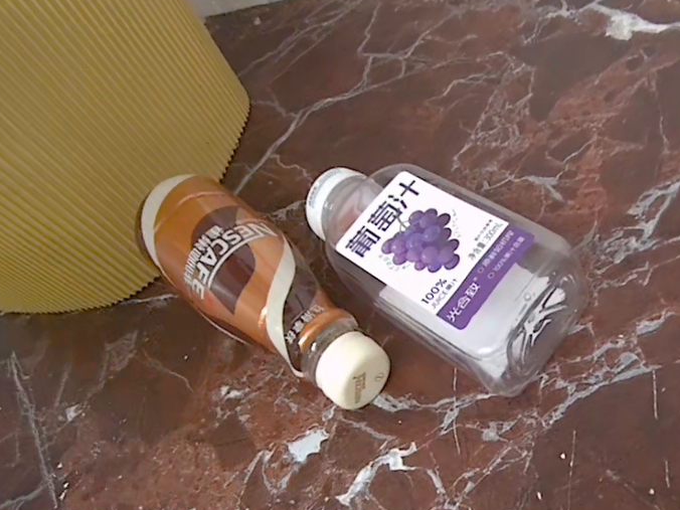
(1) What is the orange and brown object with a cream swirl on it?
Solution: A Nescafé coffee drink bottle
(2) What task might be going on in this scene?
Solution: Possibly picking up bottles
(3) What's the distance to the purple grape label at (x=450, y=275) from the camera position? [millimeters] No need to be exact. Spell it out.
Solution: Three hundred two millimetres.
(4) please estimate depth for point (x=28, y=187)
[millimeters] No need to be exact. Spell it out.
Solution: Four hundred twenty-two millimetres.
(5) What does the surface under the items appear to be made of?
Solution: It appears to be made of reddish-brown marble or a marble-look stone with white veins.
